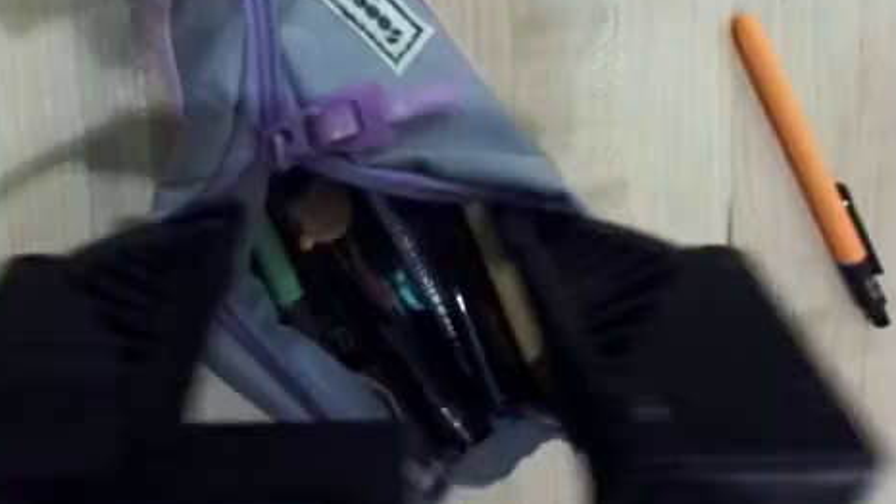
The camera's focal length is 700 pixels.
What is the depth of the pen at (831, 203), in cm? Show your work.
Actual size ≈ 14.7 cm
Edges: (741, 14), (888, 323)
Size in the image = √((888 − 741)² + (323 − 14)²) = 342 px
Distance = focal length × actual size ÷ size in the image = 700 × 14.7 ÷ 342 = 30.1 cm
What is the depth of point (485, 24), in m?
0.269
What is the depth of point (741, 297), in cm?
14.6
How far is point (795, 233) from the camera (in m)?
0.295
